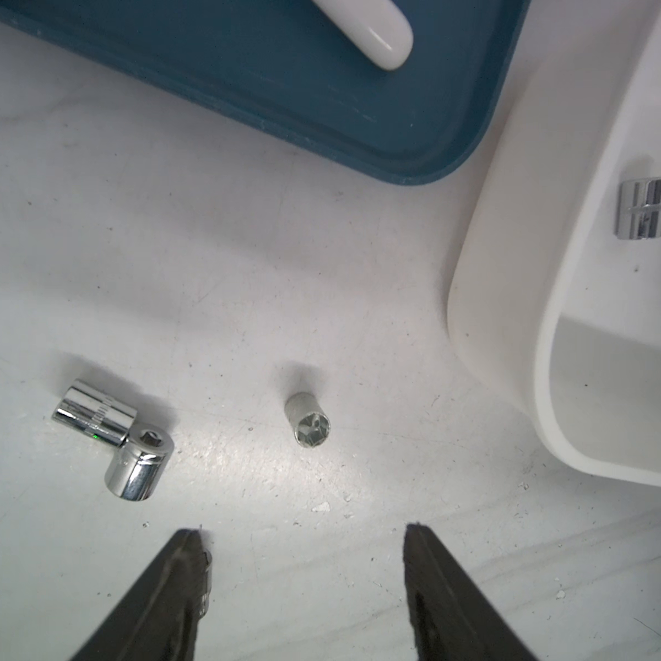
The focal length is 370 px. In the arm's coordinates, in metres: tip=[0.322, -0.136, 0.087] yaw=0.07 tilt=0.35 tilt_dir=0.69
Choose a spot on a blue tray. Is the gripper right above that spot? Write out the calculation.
Blue tray: at (258, 58)
Spot straight below the gripper: (241, 409)
Offset right in the image ≈ 0.010 m
Offset up in the image ≈ 0.124 m
Image right, in the arm's axes = (cos(yaw), sin(yaw)) = (cos(0.07), sin(0.07)) = (0.998, 0.070)
Image up, in the arm's axes = (-sin(yaw), cos(yaw)) = (-0.070, 0.998)
Move = offset right · image right + offset up · image up = 0.010 · (0.998, 0.070) + 0.124 · (-0.070, 0.998) = (0.001, 0.124) m
Target = tip + move = (0.322, -0.136) + (0.001, 0.124) = (0.323, -0.012) m
Length of the move = √(0.001² + 0.124²) = 0.124 m
Lined up (within 0.02 m)? 0.124 ≥ 0.02, so no
